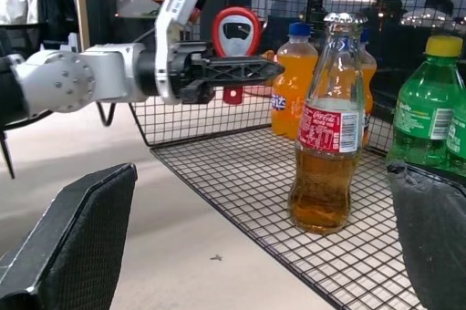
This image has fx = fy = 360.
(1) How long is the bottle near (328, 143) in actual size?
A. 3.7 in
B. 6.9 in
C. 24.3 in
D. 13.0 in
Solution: B
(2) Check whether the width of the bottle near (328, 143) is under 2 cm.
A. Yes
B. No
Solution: B
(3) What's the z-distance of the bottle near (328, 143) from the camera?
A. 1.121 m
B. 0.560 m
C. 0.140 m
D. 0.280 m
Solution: D
